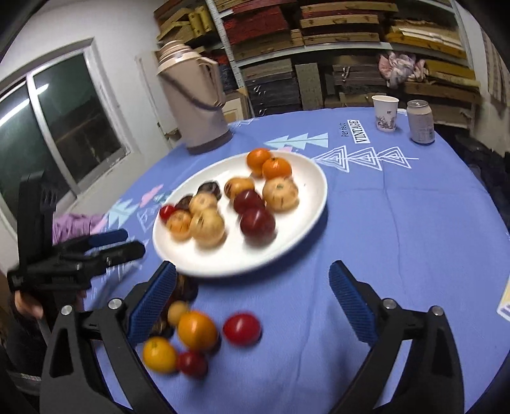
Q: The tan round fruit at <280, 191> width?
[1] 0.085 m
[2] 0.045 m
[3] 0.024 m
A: 2
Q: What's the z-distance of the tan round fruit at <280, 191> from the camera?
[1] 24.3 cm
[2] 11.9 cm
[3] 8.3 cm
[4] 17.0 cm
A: 1
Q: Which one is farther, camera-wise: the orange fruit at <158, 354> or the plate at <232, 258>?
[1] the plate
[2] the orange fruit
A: 1
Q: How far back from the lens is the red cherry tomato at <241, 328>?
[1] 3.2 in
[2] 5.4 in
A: 2
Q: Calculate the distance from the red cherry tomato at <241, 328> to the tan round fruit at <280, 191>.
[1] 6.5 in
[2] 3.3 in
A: 1
